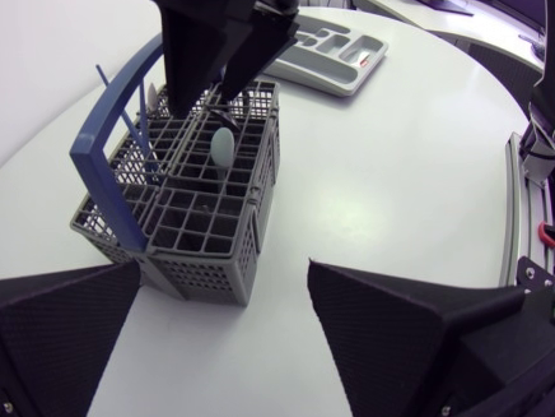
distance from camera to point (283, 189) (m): 0.366
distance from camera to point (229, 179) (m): 0.223
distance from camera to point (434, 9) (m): 0.962
